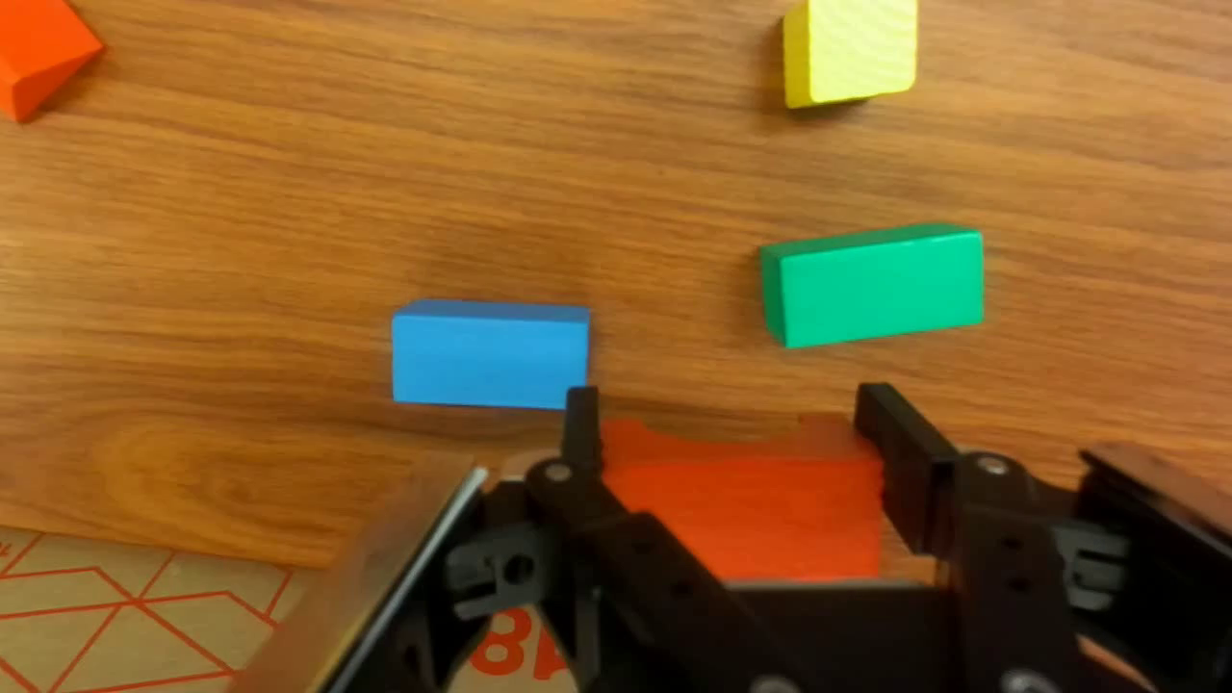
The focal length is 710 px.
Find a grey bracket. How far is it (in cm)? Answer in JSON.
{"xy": [477, 581], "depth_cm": 11.4}
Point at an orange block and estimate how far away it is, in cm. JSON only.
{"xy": [756, 515], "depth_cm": 15.0}
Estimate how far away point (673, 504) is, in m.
0.149
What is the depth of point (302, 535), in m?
0.267
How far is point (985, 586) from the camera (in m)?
0.086
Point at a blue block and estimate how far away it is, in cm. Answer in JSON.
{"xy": [491, 356], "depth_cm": 21.5}
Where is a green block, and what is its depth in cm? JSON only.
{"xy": [882, 283], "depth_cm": 21.4}
